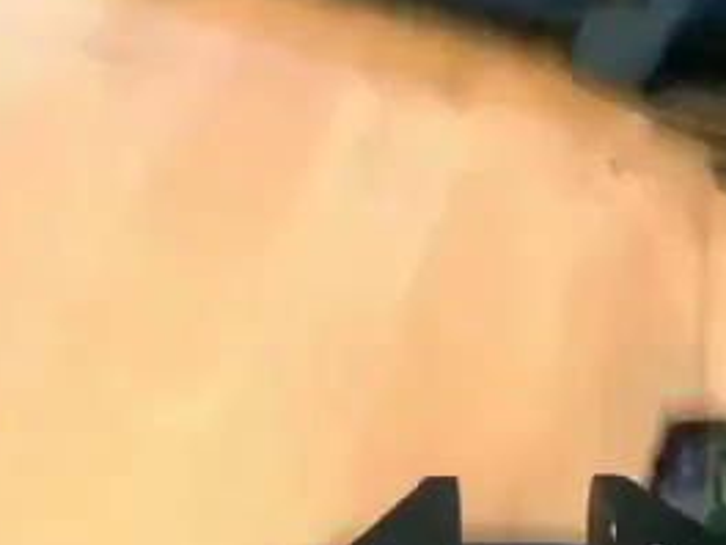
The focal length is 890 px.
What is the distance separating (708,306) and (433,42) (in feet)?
0.507

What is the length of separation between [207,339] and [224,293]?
0.060ft

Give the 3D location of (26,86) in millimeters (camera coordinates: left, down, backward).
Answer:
(113, -62, -319)

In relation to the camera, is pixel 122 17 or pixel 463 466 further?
pixel 122 17

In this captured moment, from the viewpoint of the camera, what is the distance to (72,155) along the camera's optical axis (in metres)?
0.300

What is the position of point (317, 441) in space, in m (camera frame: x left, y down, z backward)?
(0.012, 0.046, -0.239)

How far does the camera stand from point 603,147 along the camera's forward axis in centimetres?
33.7

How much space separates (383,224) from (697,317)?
0.108 metres

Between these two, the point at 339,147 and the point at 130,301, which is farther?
the point at 339,147

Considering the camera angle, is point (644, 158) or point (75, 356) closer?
point (75, 356)

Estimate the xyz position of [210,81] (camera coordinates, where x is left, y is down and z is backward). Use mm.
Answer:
(53, -67, -333)

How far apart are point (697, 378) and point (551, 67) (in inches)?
6.02

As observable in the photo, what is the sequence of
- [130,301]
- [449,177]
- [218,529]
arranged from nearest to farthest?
[218,529], [130,301], [449,177]

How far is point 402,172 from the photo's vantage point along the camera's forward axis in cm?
31.4

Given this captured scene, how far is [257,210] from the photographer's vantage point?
294 mm

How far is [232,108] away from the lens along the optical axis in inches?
12.81

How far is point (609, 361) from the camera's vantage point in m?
0.269

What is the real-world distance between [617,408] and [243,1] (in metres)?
0.219

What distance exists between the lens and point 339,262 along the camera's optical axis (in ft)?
0.929

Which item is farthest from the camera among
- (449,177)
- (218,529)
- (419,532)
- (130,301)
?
(449,177)

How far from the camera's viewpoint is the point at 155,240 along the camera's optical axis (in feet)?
0.919

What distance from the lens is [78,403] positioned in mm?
239

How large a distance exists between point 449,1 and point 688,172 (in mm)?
120
